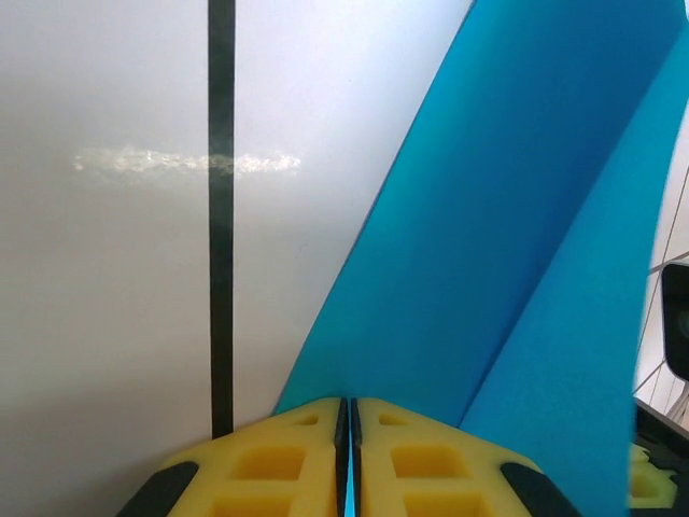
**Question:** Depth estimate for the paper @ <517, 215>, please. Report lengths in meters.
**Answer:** 0.119 meters

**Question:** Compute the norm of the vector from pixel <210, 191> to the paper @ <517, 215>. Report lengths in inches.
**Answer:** 3.5 inches

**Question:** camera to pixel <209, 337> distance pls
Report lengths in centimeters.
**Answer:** 6.9 centimeters

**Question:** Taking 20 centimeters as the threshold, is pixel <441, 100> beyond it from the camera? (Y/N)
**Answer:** N

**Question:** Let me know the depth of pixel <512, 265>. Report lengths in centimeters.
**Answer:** 12.5 centimeters

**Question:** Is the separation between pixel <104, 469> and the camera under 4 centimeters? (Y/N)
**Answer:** N

